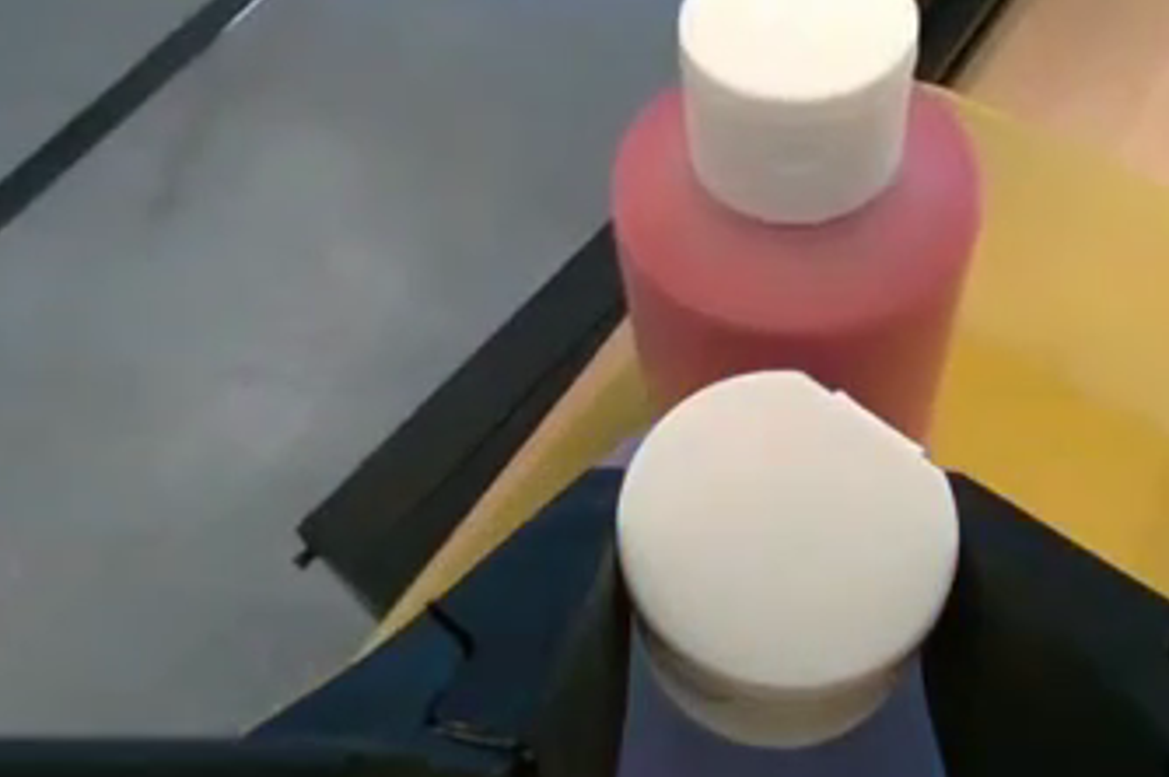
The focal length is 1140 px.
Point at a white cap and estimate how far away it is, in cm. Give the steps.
Pixel: (803, 19)
Opposite edges: (684, 87), (911, 87)
Apparent size = 911 - 684 = 227 px
True size ≈ 2.5 cm
Depth = focal length × true size / apparent size = 1140 × 2.5 / 227 = 12.6 cm
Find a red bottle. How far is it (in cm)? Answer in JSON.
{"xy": [796, 176], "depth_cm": 12.9}
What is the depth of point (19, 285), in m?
1.436
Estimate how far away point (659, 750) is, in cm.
10.2
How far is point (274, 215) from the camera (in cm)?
147.1
